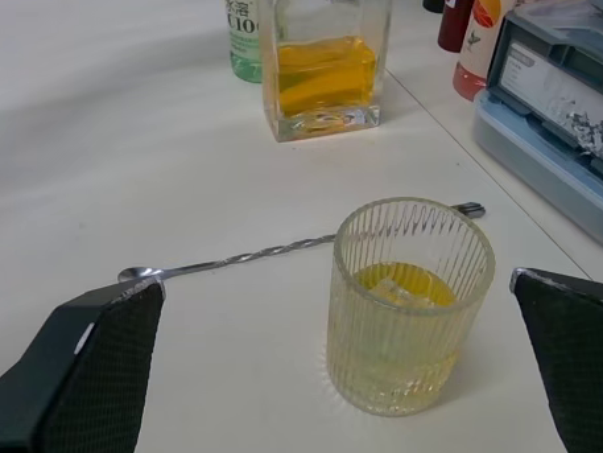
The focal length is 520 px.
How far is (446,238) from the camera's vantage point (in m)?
0.243

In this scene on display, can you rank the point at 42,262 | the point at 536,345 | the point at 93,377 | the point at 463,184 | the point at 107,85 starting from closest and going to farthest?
1. the point at 93,377
2. the point at 536,345
3. the point at 42,262
4. the point at 463,184
5. the point at 107,85

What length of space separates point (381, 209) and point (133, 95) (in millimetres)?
314

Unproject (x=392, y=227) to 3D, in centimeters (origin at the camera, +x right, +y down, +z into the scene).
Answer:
(4.4, 0.1, 25.3)

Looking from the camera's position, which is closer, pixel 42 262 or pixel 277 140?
pixel 42 262

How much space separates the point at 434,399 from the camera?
0.889ft

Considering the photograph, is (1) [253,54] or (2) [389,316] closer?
(2) [389,316]

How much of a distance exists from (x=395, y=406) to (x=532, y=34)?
277 mm

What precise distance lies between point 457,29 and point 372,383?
0.401 meters

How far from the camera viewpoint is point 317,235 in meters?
0.358

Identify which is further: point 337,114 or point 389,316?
point 337,114

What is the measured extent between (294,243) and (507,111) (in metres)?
0.197

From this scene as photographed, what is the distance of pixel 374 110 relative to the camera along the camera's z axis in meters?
0.441

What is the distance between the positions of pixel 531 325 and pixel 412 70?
0.458m

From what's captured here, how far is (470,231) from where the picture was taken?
0.234 metres

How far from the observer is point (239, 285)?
0.325 metres

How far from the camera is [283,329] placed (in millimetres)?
303

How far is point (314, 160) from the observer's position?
0.417m

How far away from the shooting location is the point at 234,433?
10.18 inches

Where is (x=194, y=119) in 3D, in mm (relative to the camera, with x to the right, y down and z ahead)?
(-93, -92, 449)

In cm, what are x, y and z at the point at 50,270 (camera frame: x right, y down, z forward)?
(-16.3, 2.8, 32.8)

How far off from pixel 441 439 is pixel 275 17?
0.970ft

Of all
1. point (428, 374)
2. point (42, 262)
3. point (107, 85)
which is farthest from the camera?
point (107, 85)
